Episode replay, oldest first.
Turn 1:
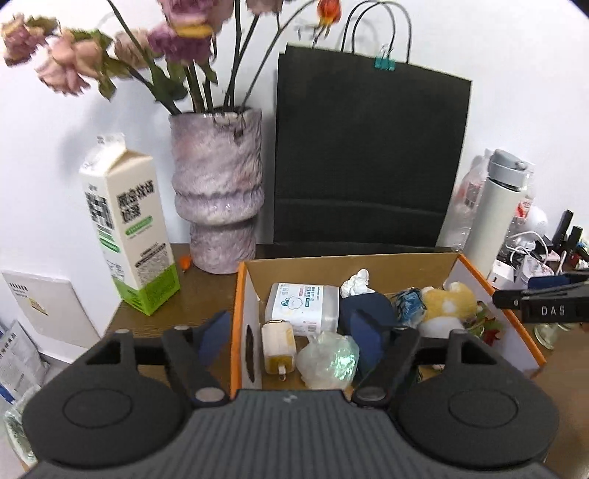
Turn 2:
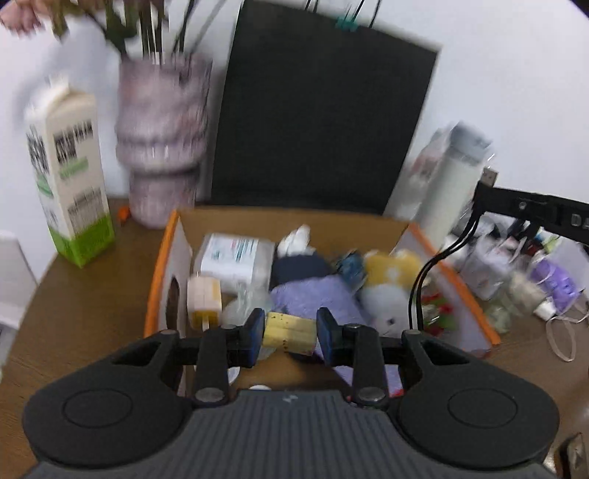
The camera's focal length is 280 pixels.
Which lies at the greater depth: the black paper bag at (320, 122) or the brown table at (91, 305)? The black paper bag
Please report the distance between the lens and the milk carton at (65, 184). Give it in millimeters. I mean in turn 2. 214 mm
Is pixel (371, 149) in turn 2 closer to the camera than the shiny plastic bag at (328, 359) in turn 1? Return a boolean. False
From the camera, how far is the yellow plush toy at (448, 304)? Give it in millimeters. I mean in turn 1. 293 mm
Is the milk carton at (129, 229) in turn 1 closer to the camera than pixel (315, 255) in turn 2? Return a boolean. True
